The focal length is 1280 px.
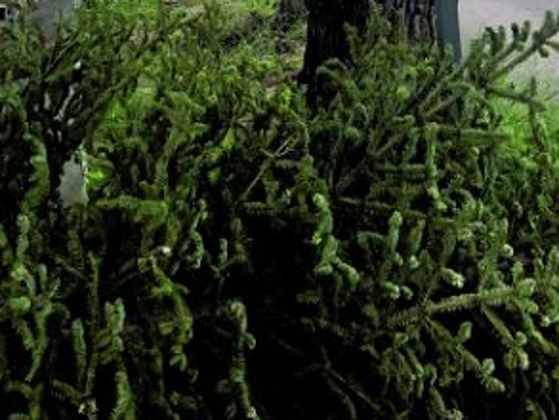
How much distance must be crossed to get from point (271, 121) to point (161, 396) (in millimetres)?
868

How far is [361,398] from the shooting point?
337 centimetres

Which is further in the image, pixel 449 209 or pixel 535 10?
pixel 535 10

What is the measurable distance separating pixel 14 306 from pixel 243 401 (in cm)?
65

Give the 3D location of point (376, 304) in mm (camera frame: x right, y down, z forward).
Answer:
(252, 245, 3318)

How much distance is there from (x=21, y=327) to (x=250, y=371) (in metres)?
0.75

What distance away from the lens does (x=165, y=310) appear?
3.21 meters

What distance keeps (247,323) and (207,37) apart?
95 cm

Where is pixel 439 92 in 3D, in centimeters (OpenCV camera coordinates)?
(44, -32, 350)

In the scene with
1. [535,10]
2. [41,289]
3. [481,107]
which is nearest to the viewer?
[41,289]

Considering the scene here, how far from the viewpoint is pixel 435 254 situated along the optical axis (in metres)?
3.36

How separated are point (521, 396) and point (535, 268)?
1.13 ft

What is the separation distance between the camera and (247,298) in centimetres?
350

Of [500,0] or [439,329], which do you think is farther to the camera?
[500,0]

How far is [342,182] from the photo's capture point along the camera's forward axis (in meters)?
3.46

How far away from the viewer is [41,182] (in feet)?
10.5

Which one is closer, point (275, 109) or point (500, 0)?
point (275, 109)

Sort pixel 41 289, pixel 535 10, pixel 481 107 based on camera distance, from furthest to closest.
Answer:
pixel 535 10
pixel 481 107
pixel 41 289

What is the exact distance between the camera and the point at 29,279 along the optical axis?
299 centimetres

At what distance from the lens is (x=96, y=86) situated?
342 centimetres

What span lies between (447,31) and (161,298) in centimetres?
130

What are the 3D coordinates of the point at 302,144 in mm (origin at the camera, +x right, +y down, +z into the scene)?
(63, -181, 3502)

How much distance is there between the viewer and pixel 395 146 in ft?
11.6
